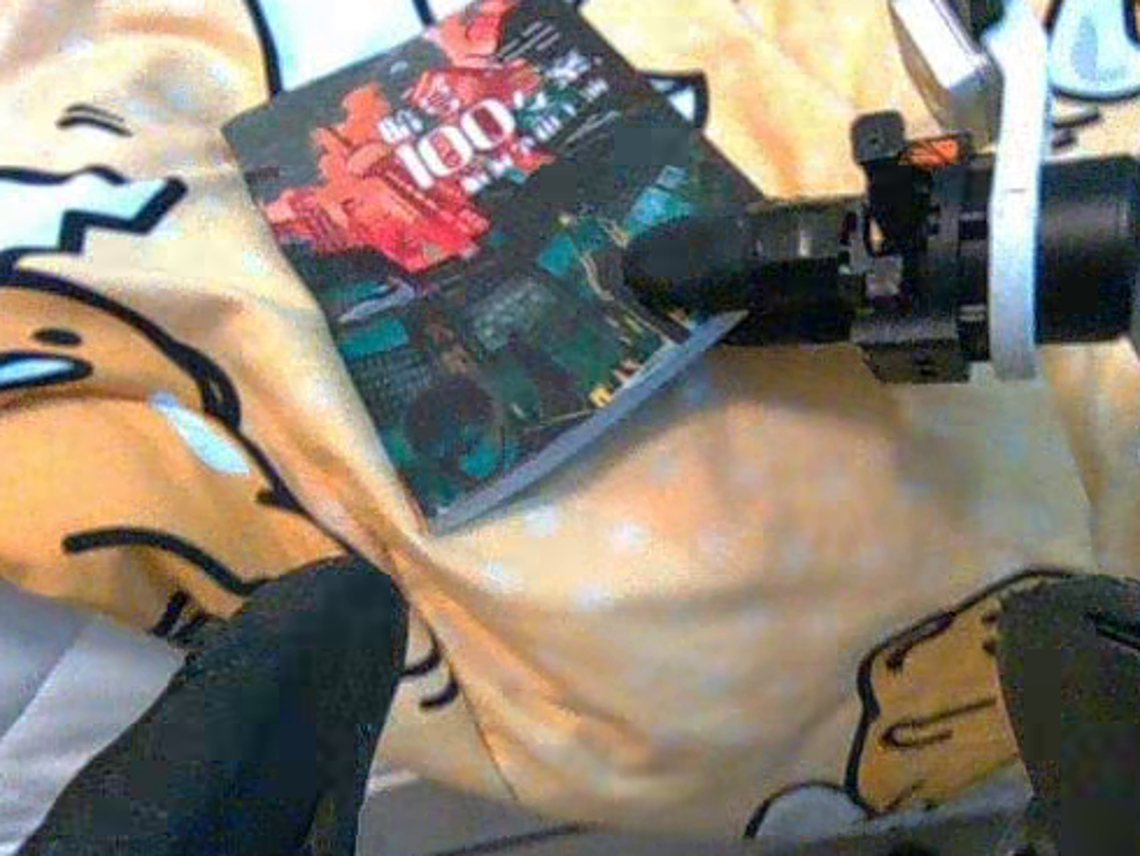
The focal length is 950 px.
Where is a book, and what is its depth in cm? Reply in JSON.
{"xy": [457, 187], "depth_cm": 33.6}
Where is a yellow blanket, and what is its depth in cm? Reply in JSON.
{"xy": [736, 612], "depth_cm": 31.5}
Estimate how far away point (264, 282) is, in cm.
29.6
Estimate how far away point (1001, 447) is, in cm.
33.3
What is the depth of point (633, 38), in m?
0.38
